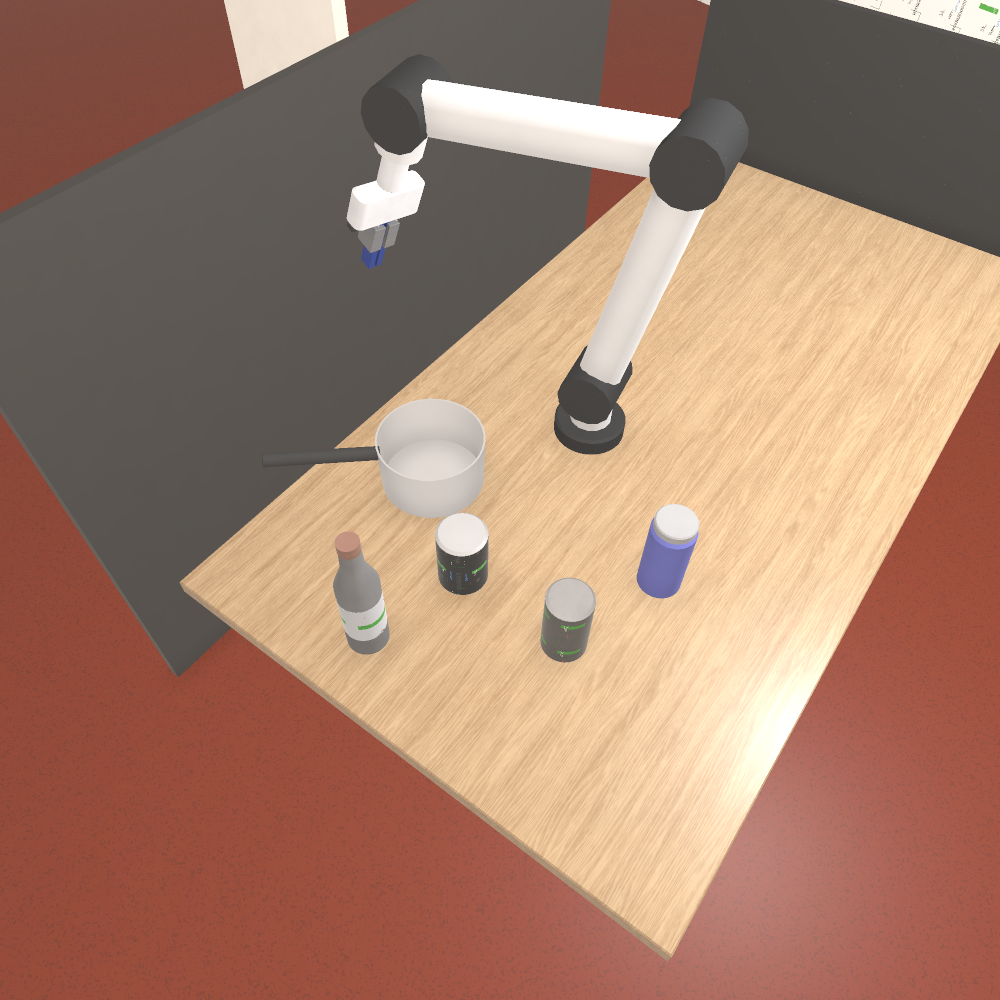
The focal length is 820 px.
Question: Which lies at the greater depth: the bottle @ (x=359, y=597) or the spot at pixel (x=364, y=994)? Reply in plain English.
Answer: The spot at pixel (x=364, y=994) sits farther back.

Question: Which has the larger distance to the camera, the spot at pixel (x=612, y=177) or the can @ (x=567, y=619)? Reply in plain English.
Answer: The spot at pixel (x=612, y=177) is the farther one.

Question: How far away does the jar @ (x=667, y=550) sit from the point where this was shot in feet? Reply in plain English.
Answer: Maybe 3.6 ft.

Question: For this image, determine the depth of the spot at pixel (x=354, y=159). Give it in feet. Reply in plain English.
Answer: Looks like 4.8 ft.

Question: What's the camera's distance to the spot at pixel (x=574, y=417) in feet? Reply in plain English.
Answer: Somewhere near 4.4 ft.

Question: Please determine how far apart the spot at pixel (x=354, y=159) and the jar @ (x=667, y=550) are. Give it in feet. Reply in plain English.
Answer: Somewhere around 3.0 ft.

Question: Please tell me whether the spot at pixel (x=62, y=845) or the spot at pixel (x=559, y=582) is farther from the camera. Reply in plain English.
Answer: I think the spot at pixel (x=62, y=845).

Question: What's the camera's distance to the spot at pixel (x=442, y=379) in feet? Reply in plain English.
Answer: Roughly 4.9 ft from the viewpoint.

